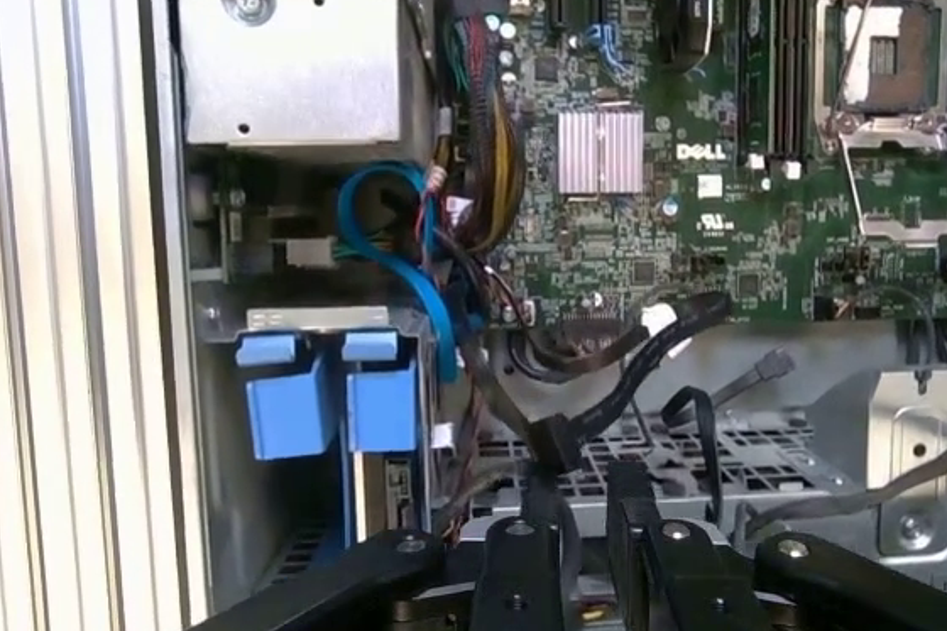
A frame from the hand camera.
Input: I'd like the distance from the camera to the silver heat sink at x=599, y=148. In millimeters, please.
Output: ~337 mm
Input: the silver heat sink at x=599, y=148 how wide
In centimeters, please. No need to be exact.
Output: ~4 cm
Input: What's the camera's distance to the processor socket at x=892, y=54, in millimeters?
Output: ~352 mm
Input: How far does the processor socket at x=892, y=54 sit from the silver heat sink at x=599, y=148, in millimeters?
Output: ~167 mm
